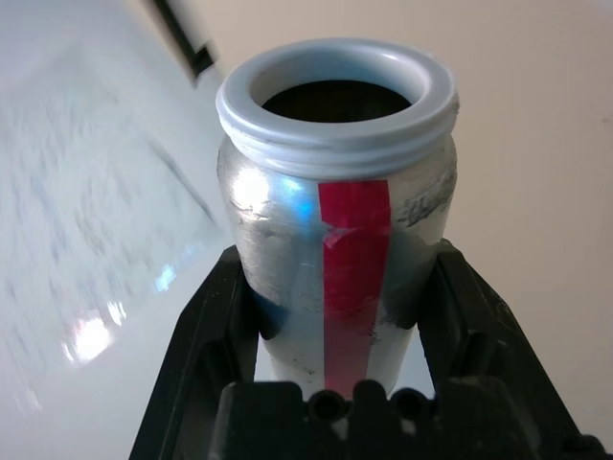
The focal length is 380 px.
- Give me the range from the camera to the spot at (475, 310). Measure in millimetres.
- 79 millimeters
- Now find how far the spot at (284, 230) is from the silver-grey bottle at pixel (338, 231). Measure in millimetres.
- 10 millimeters
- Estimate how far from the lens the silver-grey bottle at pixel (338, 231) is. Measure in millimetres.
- 67 millimeters
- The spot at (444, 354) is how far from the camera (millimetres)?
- 85 millimeters
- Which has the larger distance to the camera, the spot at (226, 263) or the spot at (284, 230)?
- the spot at (226, 263)
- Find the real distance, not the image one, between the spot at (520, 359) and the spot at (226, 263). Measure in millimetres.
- 69 millimeters
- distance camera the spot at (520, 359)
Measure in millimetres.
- 70 millimeters
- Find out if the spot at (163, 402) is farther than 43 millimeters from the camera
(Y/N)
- Y
